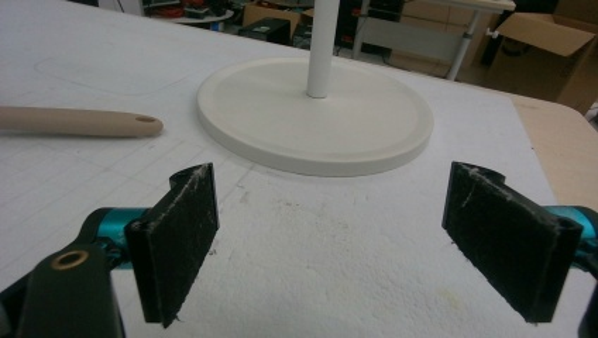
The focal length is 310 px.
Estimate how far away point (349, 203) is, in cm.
18.5
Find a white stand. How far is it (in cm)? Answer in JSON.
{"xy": [346, 128], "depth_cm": 23.3}
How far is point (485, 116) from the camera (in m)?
0.31
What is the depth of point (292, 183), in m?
0.20
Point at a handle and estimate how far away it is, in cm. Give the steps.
Location: (44, 120)
Edges: (80, 133), (81, 109)
Span in the image = √((81 − 80)² + (133 − 109)²) = 24 px
Actual span ≈ 1.7 cm
Depth = focal length × actual span / span in the image = 310 × 1.7 / 24 = 22.0 cm
